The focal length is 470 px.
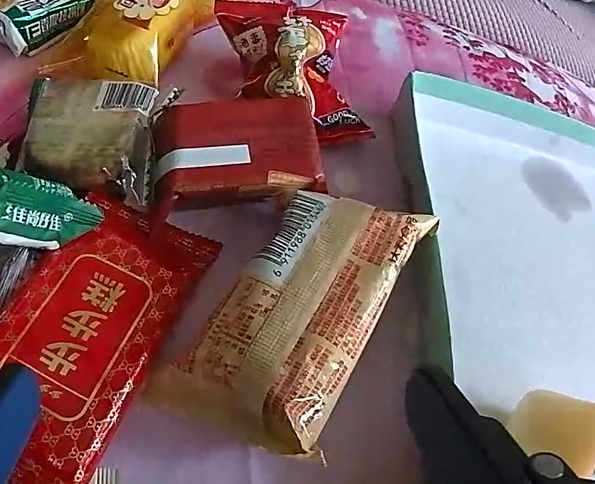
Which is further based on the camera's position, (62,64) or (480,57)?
(480,57)

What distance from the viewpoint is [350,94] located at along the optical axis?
254 millimetres

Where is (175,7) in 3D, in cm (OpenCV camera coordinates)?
(-5.8, -11.8, 20.6)

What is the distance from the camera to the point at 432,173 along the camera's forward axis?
0.762 ft

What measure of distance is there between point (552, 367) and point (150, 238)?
189mm

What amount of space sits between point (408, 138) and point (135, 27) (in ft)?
0.460

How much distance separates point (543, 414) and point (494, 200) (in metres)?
0.120

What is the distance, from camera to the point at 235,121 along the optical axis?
184mm

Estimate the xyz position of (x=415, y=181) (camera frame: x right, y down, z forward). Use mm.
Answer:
(53, -26, 201)

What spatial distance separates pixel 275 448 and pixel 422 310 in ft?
0.275

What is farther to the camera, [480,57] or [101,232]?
[480,57]

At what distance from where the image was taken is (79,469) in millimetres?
115

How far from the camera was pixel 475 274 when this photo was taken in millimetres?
205

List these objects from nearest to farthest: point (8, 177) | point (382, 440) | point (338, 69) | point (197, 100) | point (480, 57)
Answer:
point (8, 177) < point (382, 440) < point (197, 100) < point (338, 69) < point (480, 57)

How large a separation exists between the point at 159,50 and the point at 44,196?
10.3 cm

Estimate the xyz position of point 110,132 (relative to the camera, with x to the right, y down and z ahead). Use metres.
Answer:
(-0.076, -0.045, 0.175)

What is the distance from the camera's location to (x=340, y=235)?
0.153 m

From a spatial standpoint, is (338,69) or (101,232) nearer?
(101,232)

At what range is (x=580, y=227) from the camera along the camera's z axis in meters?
0.242

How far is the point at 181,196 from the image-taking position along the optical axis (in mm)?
175

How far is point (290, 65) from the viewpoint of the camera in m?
0.202

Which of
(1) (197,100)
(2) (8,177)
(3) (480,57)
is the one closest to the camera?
(2) (8,177)

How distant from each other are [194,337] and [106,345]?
0.033m
